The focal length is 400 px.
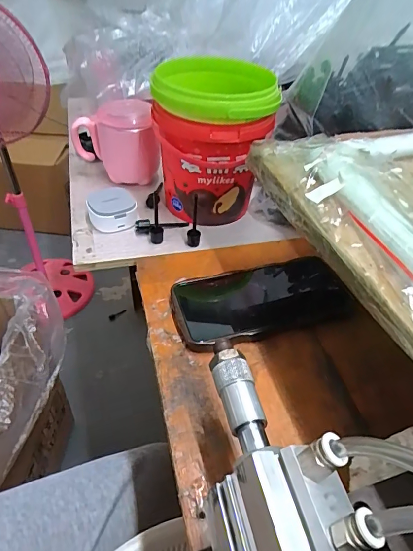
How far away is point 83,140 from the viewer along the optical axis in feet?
1.924

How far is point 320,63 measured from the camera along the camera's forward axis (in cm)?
43.3

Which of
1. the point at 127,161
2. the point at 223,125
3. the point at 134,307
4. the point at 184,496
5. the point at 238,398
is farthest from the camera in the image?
the point at 134,307

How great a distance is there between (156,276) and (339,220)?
208 mm

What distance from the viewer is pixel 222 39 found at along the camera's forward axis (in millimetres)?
544

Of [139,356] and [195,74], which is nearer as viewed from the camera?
[195,74]

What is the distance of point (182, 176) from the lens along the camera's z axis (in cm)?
44.1

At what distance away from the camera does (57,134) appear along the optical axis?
4.845ft

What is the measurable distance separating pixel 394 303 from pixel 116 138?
0.398 metres

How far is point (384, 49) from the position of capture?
44.0 cm

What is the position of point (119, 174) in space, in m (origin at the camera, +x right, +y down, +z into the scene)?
(-0.120, -0.139, 0.547)

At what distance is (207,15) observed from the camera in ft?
2.052

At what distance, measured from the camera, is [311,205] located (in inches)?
10.80

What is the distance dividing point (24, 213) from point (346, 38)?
3.343ft

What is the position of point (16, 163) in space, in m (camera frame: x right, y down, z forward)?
(-0.681, -0.399, 1.419)

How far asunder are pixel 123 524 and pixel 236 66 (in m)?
0.520

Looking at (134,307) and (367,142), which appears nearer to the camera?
(367,142)

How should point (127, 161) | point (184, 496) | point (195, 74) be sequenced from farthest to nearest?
point (127, 161), point (195, 74), point (184, 496)

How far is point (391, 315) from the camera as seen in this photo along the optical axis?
205 millimetres

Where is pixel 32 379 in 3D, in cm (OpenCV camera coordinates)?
(-27.8, 16.6, 63.3)

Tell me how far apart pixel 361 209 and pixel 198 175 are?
220 millimetres

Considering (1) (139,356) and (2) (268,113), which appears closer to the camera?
(2) (268,113)

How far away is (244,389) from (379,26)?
417mm
